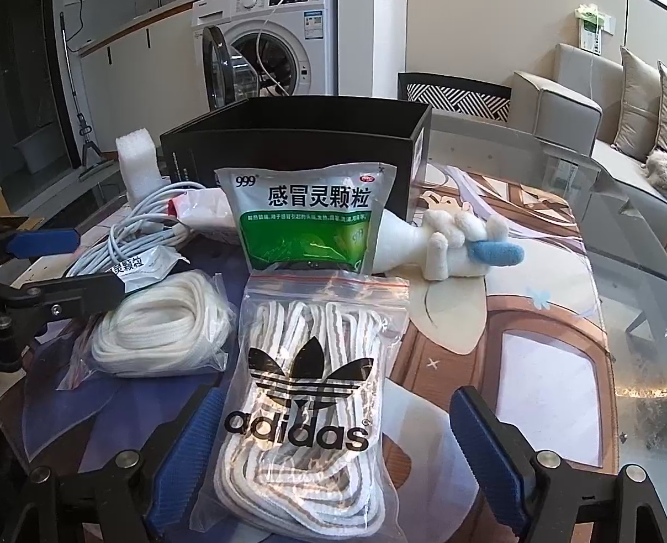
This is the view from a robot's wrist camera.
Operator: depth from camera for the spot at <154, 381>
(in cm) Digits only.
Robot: 13.7
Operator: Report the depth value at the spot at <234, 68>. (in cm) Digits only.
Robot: 88.2
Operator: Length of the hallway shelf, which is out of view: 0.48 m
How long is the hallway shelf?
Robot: 0.48 m
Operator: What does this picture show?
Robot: A robot gripper reaches over a cluttered table with bagged laces, a medicine pouch, a coiled cable, a soft toy and a box, with a washing machine and sofa in the background.
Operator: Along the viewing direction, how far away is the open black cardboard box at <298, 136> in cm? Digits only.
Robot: 18.0
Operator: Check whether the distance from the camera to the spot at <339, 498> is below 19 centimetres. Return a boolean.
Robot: true
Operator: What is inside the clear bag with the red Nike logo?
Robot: The logo is a black adidas one; the bag holds white striped laces.
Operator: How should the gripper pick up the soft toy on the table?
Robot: Gently, around its body.
